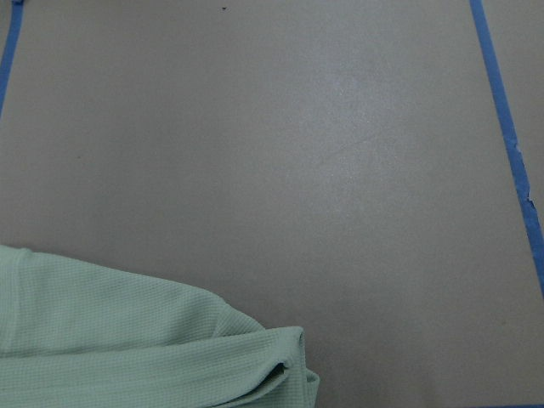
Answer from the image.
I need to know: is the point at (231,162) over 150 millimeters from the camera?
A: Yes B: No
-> A
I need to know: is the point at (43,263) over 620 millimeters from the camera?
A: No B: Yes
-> A
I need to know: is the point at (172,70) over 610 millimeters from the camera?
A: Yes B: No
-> B
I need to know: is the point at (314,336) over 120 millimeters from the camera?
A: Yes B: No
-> A
